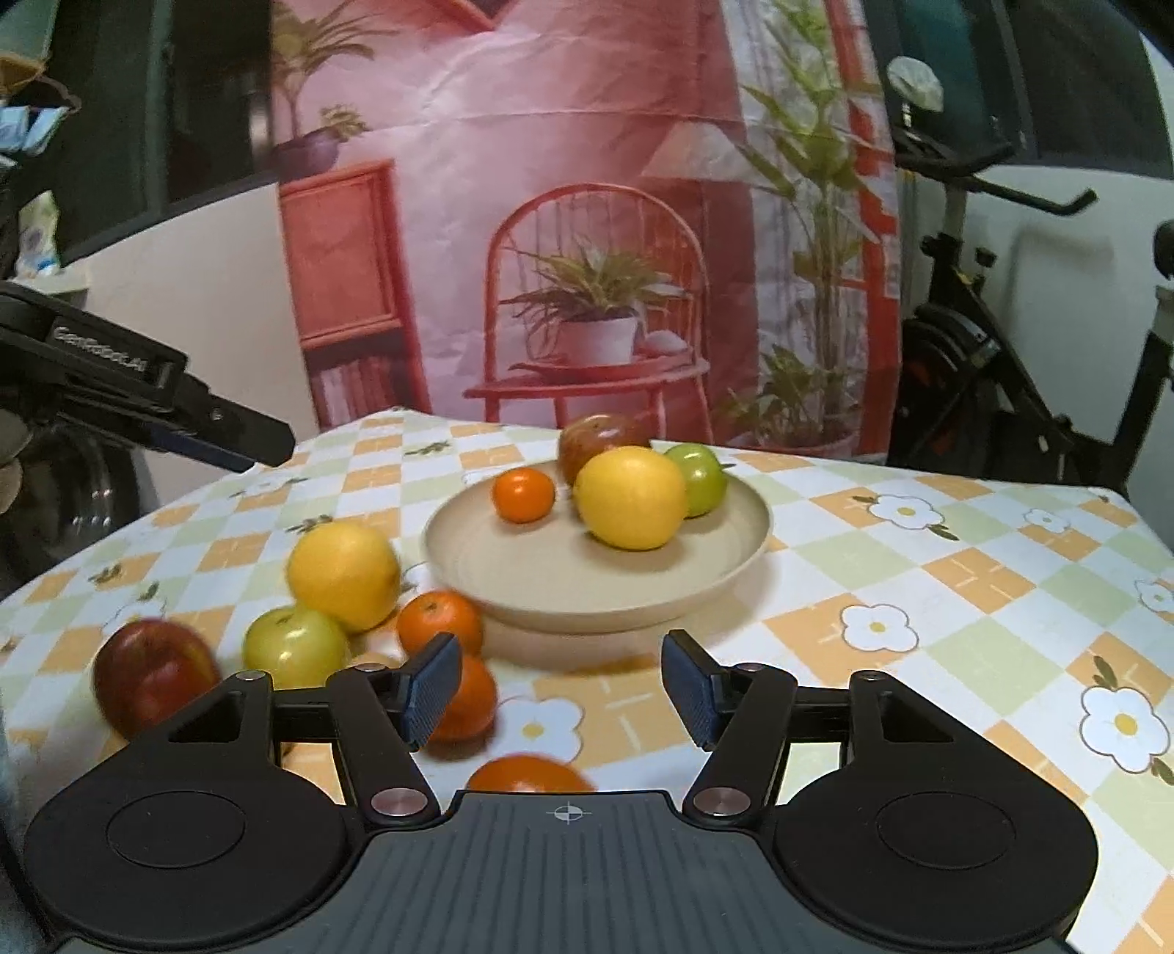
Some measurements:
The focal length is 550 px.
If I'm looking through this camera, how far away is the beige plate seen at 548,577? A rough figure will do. It's about 30 centimeters away.
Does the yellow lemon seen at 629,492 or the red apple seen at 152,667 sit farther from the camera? That would be the yellow lemon.
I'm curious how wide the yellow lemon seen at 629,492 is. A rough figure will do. 6 centimeters wide.
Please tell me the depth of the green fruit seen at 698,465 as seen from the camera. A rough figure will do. I'd estimate 31 centimeters.
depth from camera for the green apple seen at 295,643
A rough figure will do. The depth is 20 centimeters.
